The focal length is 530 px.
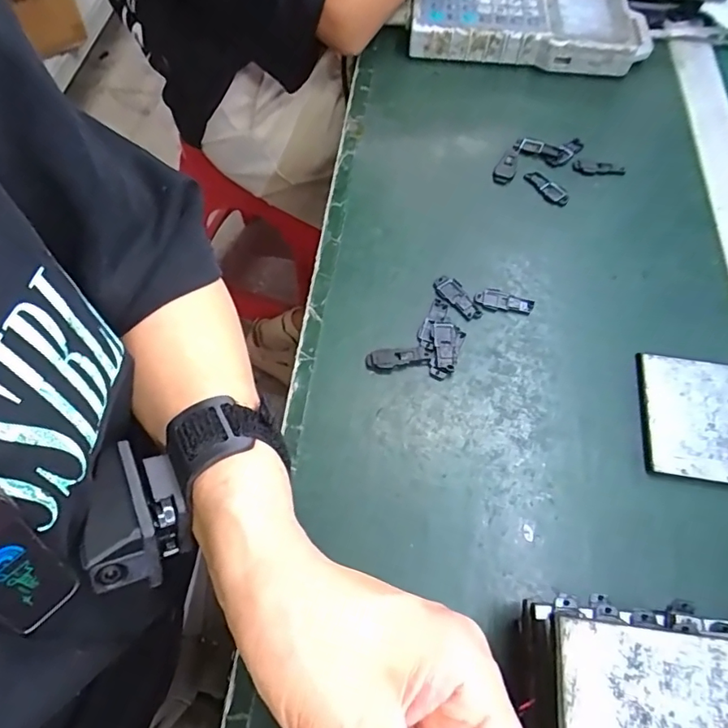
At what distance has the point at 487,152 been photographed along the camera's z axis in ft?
1.43

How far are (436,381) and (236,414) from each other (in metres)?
0.14

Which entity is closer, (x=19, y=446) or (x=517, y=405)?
(x=19, y=446)

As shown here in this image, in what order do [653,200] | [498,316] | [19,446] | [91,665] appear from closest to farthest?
[19,446]
[91,665]
[498,316]
[653,200]

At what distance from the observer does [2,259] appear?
0.615 feet

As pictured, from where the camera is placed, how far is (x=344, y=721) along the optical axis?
156 mm

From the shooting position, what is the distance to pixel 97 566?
0.677 feet

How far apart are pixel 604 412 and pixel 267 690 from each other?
10.05 inches

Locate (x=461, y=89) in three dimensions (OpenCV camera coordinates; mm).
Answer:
(89, -250, 479)

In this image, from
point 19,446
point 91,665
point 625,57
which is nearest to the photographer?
point 19,446

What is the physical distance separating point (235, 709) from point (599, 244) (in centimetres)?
37.0

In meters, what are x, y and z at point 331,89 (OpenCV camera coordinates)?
(-0.044, -0.364, 0.697)

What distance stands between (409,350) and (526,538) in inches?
5.24

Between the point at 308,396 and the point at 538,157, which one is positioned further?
the point at 538,157

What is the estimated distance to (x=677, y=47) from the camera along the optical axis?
0.52 metres

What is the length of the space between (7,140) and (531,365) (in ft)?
0.98

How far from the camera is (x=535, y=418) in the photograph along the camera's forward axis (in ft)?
1.08

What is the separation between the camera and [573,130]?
0.45 m

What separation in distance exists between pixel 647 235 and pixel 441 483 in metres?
0.25

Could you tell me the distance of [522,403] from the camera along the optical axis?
1.091 ft

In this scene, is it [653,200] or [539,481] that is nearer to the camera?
[539,481]

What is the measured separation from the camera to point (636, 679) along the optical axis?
0.21 meters

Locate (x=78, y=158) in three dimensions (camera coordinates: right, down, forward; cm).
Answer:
(-11.8, -8.5, 21.8)
